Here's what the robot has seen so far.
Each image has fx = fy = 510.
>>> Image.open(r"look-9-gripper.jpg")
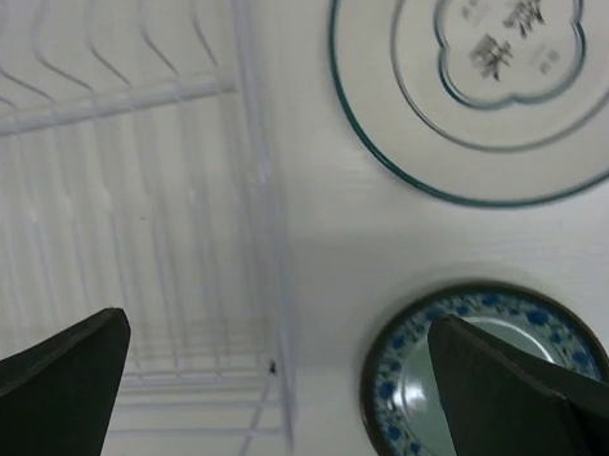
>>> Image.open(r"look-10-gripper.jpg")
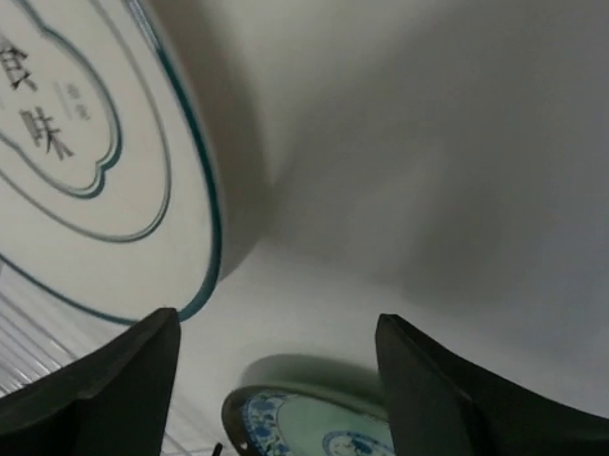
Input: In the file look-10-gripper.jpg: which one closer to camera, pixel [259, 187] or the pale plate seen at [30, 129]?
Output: pixel [259, 187]
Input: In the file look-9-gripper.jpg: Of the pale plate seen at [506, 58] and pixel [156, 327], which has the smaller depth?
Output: the pale plate seen at [506, 58]
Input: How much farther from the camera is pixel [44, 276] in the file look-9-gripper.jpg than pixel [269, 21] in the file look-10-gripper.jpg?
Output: 25.7 cm
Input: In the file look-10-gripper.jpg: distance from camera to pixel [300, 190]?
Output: 15.2 cm
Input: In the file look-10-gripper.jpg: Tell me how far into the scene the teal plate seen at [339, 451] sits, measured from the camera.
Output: 24.5 cm
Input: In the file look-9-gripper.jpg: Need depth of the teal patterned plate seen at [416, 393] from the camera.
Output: 33.4 cm
